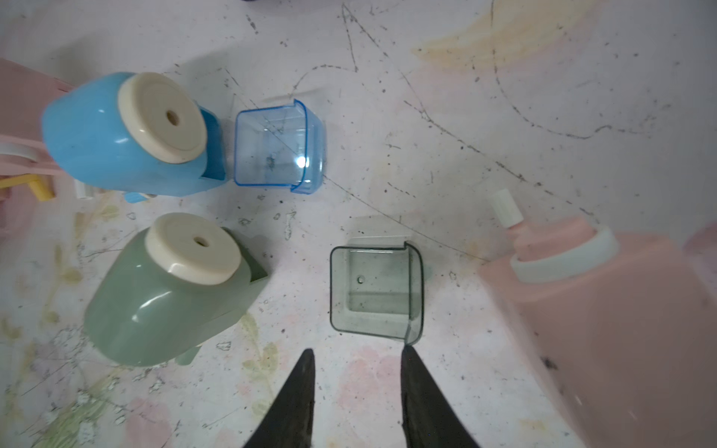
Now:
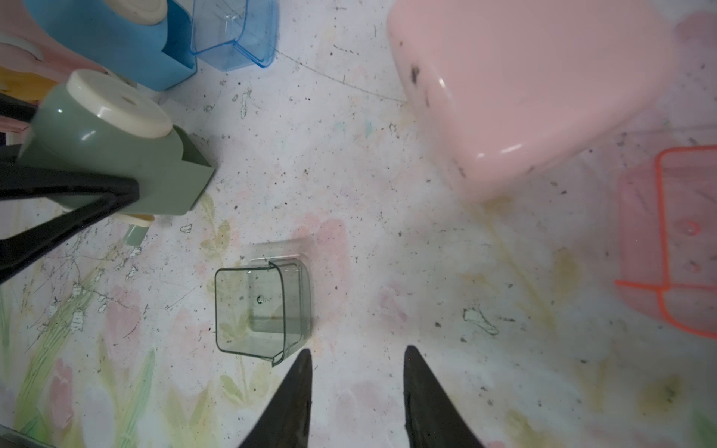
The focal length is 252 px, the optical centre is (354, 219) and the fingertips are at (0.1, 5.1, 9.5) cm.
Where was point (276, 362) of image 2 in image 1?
out of view
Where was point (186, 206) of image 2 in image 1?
[227, 329]
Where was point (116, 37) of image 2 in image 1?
[153, 176]
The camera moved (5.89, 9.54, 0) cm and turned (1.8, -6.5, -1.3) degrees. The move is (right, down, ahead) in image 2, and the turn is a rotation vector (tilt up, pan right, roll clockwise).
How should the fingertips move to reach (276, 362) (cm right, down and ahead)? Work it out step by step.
Match in image 1: out of view, so can't triangulate
Estimated depth ≈ 16.7 cm
Right of the camera ≈ -5.2 cm
Down from the camera ≈ 8.9 cm
Offset = (right, down, depth) - fingertips = (-5.2, 8.9, 16.7) - (0.1, 5.1, 9.5) = (-5.3, 3.8, 7.2) cm
Between the fingers? no
